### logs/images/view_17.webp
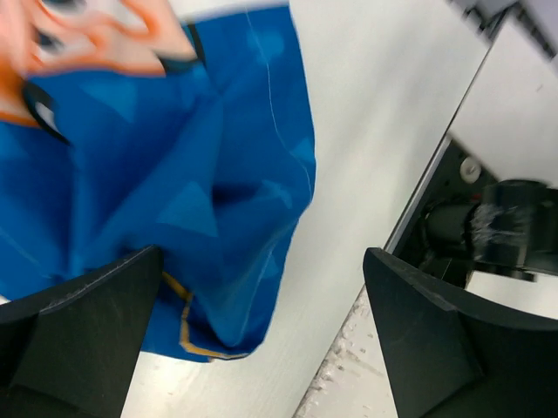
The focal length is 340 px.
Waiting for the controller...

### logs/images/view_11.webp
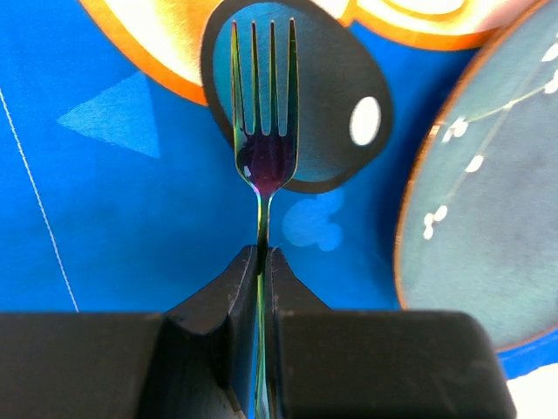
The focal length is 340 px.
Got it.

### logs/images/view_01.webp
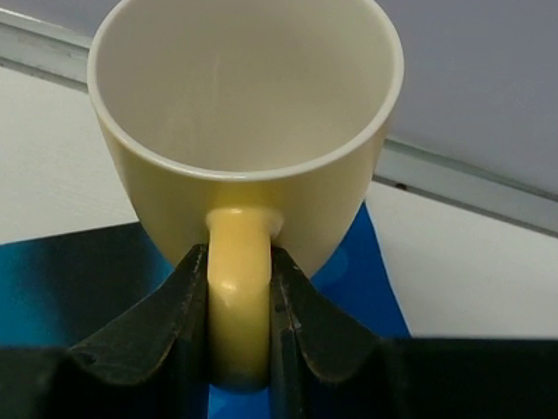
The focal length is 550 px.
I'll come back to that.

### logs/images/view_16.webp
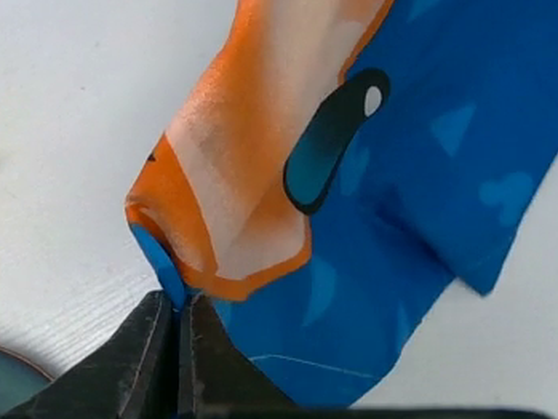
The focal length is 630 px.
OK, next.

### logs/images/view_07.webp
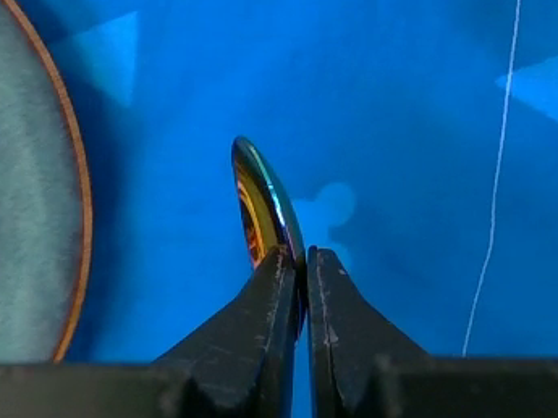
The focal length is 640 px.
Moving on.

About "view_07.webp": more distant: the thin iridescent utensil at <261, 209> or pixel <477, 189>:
Pixel <477, 189>.
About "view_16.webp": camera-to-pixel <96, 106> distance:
0.478m.
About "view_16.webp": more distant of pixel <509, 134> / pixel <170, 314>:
Pixel <509, 134>.
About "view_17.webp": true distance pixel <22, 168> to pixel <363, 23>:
0.342m.
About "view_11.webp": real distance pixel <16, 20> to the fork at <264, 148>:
0.085m.
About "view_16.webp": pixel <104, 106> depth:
0.479m.
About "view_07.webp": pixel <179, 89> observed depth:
0.213m.
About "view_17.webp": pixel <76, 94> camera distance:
0.225m.
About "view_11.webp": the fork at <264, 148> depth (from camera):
0.127m.
